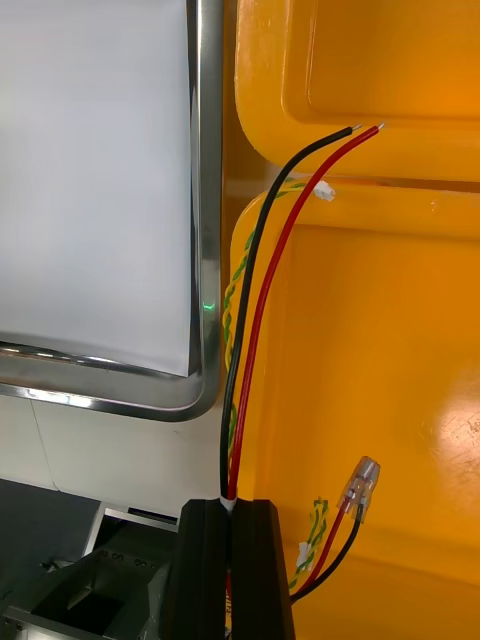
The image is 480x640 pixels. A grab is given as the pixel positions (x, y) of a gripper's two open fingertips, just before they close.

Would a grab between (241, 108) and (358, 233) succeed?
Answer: Yes

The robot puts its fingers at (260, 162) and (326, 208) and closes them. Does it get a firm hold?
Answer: Yes

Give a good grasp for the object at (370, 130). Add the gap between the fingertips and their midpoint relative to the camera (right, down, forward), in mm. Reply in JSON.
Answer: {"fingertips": [[265, 90], [373, 215]], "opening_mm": 52, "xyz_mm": [29, -53, 125]}

